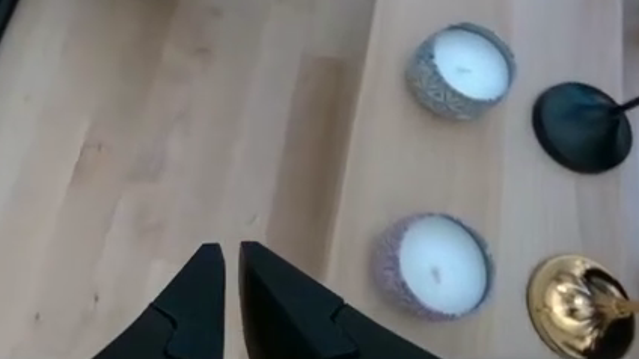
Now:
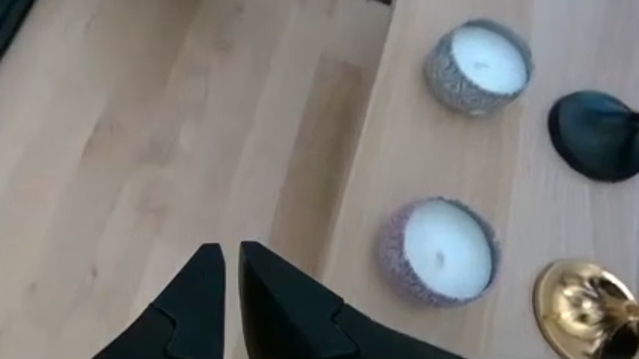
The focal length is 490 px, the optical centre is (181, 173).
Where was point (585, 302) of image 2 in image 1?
[577, 298]
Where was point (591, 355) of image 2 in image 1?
[582, 351]
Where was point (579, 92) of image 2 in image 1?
[561, 85]
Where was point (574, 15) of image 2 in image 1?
[552, 4]
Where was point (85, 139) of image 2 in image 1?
[73, 162]
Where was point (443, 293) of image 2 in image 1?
[441, 310]
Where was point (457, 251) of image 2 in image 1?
[452, 265]
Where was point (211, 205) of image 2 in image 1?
[206, 218]
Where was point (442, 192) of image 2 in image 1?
[434, 206]
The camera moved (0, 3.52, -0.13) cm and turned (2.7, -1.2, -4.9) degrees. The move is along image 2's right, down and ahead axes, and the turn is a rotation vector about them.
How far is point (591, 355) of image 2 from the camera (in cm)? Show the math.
Match in image 1: (582, 351)
Lens distortion: small
With the camera's turn undone = (582, 351) rotated by (-2.7, 1.2, 4.9) degrees = (589, 417)
Shift in y = 417 - 355 = 62 px
Pixels from centre = 417 - 173 = 244 px
Depth = (focal length * move down - pixels from centre * move ahead) / shift = (490 * 3.52 - 244 * (-0.13)) / 62 = (1724.8 - (-31.72)) / 62 = 1756.52 / 62 = 28.3 cm
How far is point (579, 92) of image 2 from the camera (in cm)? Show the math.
Match in image 1: (561, 85)
Lens distortion: small
With the camera's turn undone = (561, 85) rotated by (-2.7, 1.2, 4.9) degrees = (581, 141)
Shift in y = 141 - 92 = 49 px
Pixels from centre = 141 - 173 = -32 px
Depth = (focal length * move down - pixels from centre * move ahead) / shift = (490 * 3.52 - (-32) * (-0.13)) / 49 = (1724.8 - 4.16) / 49 = 1720.64 / 49 = 35.1 cm
